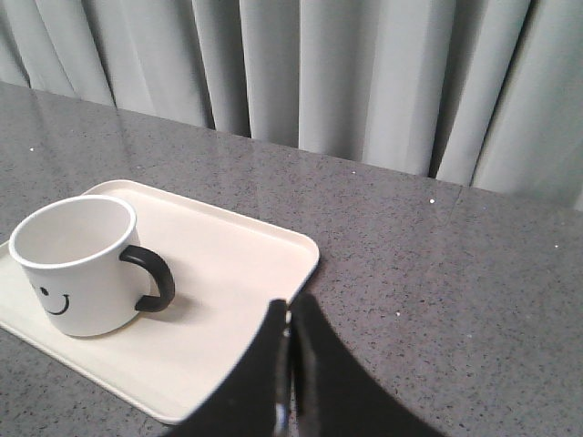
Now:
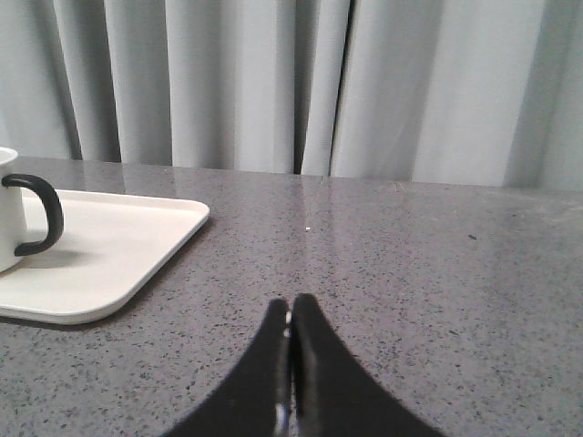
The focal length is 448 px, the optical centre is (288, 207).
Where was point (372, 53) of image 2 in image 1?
[555, 56]
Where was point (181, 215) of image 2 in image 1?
[295, 250]
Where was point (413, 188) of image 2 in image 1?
[575, 225]
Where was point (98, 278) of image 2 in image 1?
[206, 348]
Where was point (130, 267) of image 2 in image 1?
[235, 335]
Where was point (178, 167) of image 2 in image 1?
[303, 151]
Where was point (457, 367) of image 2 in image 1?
out of view
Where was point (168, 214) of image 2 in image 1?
[281, 246]
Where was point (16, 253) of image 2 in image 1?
[136, 308]
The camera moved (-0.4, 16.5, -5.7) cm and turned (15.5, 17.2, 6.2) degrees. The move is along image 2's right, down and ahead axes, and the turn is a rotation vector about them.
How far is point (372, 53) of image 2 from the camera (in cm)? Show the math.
Same point in image 1: (555, 56)
Lens distortion: small
Without the rotation = (555, 56) rotated by (-15.5, -17.2, -6.2) degrees = (379, 176)
Shift in y = 176 - 53 = 123 px
Pixels from centre = 176 - 207 = -31 px
Depth = (focal length * move down - pixels from centre * move ahead) / shift = (448 * 16.5 - (-31) * (-5.7)) / 123 = (7392 - 176.7) / 123 = 7215.3 / 123 = 58.7 cm
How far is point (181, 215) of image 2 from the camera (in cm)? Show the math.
Same point in image 1: (295, 250)
Lens distortion: small
Without the rotation = (295, 250) rotated by (-15.5, -17.2, -6.2) degrees = (164, 391)
Shift in y = 391 - 215 = 176 px
Pixels from centre = 391 - 207 = 184 px
Depth = (focal length * move down - pixels from centre * move ahead) / shift = (448 * 16.5 - 184 * (-5.7)) / 176 = (7392 - (-1048.8)) / 176 = 8440.8 / 176 = 48.0 cm
